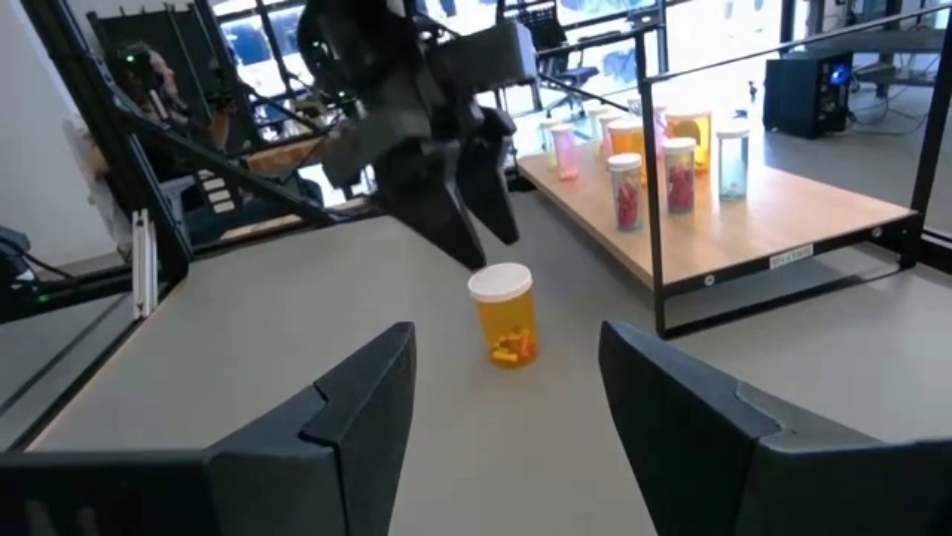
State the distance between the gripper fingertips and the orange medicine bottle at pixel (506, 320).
about 23.0 centimetres
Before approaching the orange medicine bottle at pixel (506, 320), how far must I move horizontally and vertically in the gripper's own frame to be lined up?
right: 1.5 centimetres / down: 9.8 centimetres
